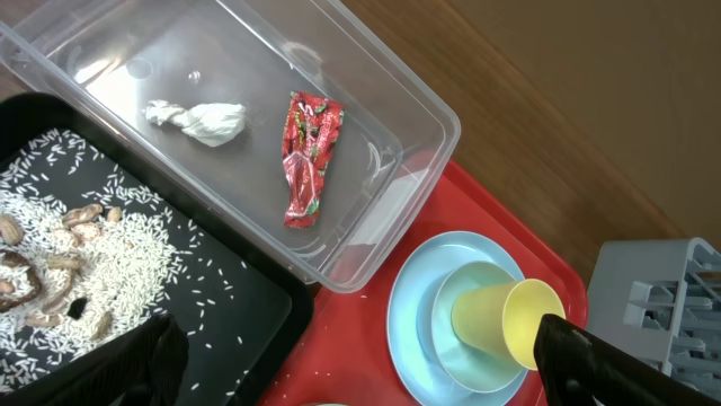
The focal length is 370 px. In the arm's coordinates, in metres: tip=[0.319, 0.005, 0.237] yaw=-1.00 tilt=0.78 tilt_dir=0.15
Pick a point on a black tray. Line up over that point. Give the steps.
Black tray: at (266, 315)
Spot straight below the gripper: (253, 305)
Gap right in the image ~ 0.011 m
Gap up in the image ~ -0.008 m
Image right, in the arm's axes = (cos(yaw), sin(yaw)) = (cos(-1.00), sin(-1.00)) = (0.540, -0.841)
Image up, in the arm's axes = (-sin(yaw), cos(yaw)) = (0.841, 0.540)
Move = gap right * image right + gap up * image up = 0.011 * (0.540, -0.841) + (-0.008) * (0.841, 0.540) = (-0.001, -0.014) m
Goal = tip + move = (0.319, 0.005) + (-0.001, -0.014) = (0.318, -0.009) m
Distance to move = sqrt((-0.001)**2 + (-0.014)**2) = 0.014 m
Lined up before the move (within 0.02 m)? 0.014 < 0.02, so yes
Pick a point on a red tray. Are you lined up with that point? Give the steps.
Red tray: at (339, 371)
Spot straight below the gripper: (253, 305)
Gap right in the image ~ 0.081 m
Gap up in the image ~ -0.059 m
Image right, in the arm's axes = (cos(yaw), sin(yaw)) = (cos(-1.00), sin(-1.00)) = (0.540, -0.841)
Image up, in the arm's axes = (-sin(yaw), cos(yaw)) = (0.841, 0.540)
Move = gap right * image right + gap up * image up = 0.081 * (0.540, -0.841) + (-0.059) * (0.841, 0.540) = (-0.006, -0.100) m
Goal = tip + move = (0.319, 0.005) + (-0.006, -0.100) = (0.313, -0.095) m
Distance to move = sqrt((-0.006)**2 + (-0.100)**2) = 0.100 m
Lined up (within 0.02 m)? 0.100 >= 0.02, so no
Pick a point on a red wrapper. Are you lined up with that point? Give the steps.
Red wrapper: at (313, 122)
Spot straight below the gripper: (253, 305)
Gap right in the image ~ 0.042 m
Gap up in the image ~ 0.173 m
Image right, in the arm's axes = (cos(yaw), sin(yaw)) = (cos(-1.00), sin(-1.00)) = (0.540, -0.841)
Image up, in the arm's axes = (-sin(yaw), cos(yaw)) = (0.841, 0.540)
Move = gap right * image right + gap up * image up = 0.042 * (0.540, -0.841) + 0.173 * (0.841, 0.540) = (0.168, 0.058) m
Goal = tip + move = (0.319, 0.005) + (0.168, 0.058) = (0.487, 0.063) m
Distance to move = sqrt(0.168**2 + 0.058**2) = 0.178 m
Lined up (within 0.02 m)? 0.178 >= 0.02, so no
